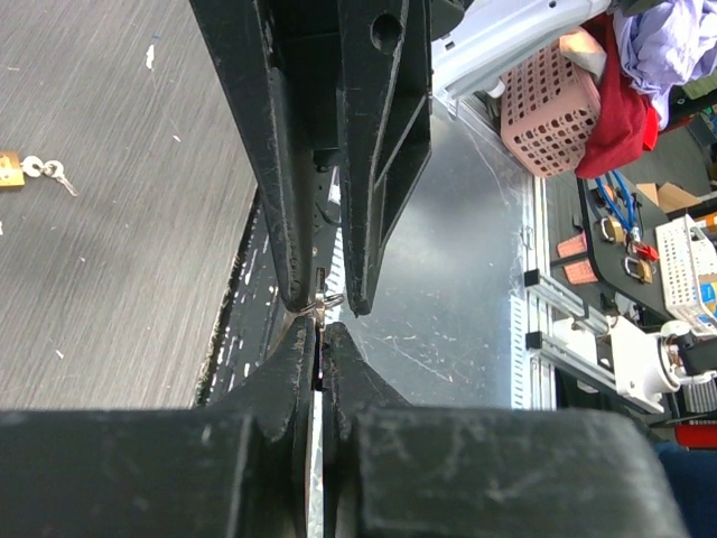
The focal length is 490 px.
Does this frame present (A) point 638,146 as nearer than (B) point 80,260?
No

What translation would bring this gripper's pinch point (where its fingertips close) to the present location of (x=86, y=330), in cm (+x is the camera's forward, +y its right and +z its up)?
(22.0, -20.2, -3.0)

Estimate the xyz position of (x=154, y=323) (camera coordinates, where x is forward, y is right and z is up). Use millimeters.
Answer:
(407, -177, -47)

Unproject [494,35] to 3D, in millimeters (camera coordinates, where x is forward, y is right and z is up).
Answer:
(648, 177, 306)

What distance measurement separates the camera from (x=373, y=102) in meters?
0.134

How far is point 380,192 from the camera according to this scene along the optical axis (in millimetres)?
162

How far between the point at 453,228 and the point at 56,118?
537 millimetres

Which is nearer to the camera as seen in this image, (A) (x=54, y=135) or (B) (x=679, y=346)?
(A) (x=54, y=135)

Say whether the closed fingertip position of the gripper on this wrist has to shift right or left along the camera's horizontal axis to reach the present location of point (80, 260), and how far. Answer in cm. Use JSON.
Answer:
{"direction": "left", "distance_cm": 21.4}

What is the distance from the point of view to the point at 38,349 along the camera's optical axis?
1.123 feet

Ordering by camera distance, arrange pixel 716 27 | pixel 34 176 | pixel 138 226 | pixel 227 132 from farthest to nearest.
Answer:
pixel 716 27, pixel 227 132, pixel 138 226, pixel 34 176

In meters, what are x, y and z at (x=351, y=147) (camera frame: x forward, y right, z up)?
(0.137, -0.002, 0.034)

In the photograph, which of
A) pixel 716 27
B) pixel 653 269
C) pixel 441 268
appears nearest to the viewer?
pixel 441 268

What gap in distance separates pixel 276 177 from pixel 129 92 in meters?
0.391

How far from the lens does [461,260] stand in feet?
2.417

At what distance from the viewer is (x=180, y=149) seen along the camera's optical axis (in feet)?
1.546

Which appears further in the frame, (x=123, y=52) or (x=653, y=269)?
(x=653, y=269)

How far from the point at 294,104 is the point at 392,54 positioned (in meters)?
0.041

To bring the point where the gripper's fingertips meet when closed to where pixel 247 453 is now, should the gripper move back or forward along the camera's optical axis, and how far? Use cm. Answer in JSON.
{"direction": "back", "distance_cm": 11.0}

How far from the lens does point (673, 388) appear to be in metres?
0.917

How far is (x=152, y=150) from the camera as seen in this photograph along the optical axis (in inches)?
17.68

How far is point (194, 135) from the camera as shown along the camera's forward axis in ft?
1.593

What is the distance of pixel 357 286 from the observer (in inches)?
5.76

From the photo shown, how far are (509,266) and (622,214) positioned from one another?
663 millimetres

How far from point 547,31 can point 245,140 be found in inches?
24.28

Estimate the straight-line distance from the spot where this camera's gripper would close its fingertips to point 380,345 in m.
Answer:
0.437
